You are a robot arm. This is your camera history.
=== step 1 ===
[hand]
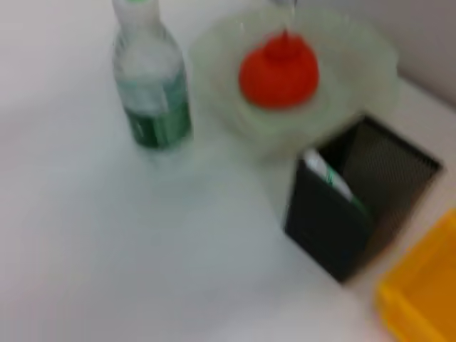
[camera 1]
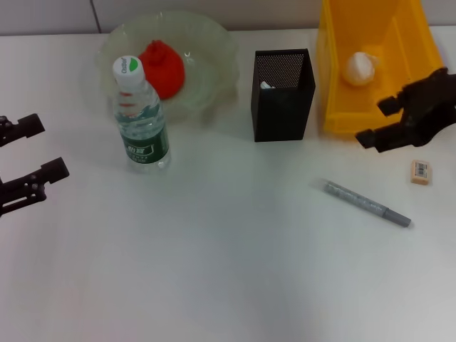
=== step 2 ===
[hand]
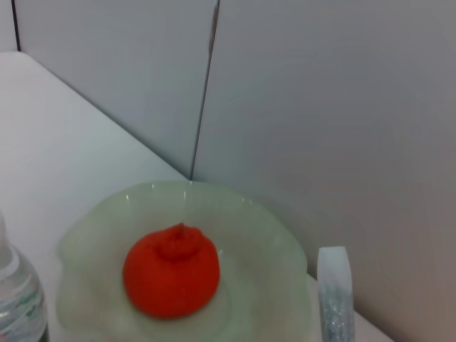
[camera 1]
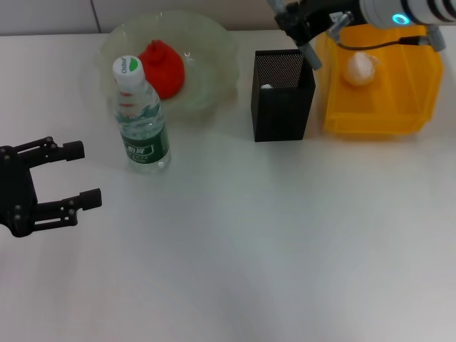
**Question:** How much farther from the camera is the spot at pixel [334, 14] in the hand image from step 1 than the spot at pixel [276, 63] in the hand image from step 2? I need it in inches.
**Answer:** 5.6

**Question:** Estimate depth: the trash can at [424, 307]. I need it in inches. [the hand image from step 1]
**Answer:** 13.6

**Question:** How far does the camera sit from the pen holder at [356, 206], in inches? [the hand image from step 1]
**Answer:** 10.9

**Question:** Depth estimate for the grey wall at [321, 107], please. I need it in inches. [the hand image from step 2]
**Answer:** 15.1

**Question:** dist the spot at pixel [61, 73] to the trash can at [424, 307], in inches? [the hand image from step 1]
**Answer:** 19.1

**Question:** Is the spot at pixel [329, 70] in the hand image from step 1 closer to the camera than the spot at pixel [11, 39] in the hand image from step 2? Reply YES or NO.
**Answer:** YES.

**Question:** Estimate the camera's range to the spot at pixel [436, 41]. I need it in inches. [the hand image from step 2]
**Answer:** 11.8

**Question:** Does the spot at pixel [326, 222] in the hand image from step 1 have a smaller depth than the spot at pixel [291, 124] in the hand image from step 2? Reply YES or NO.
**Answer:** YES.

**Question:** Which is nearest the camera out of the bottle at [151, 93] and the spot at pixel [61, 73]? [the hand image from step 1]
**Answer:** bottle at [151, 93]

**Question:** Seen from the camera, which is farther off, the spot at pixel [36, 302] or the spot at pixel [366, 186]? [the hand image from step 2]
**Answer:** spot at pixel [366, 186]

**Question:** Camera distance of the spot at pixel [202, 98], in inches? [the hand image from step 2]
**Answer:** 18.9

